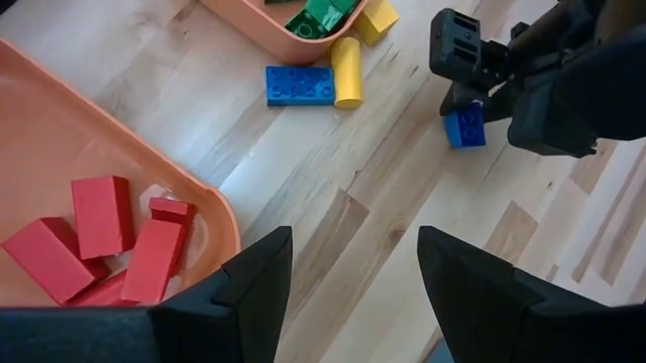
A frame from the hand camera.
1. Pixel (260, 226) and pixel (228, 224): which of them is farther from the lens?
pixel (260, 226)
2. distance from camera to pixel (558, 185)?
15.4 in
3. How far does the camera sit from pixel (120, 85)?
11.3 in
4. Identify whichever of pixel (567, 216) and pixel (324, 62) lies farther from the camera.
pixel (567, 216)
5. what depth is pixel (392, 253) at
13.2 in
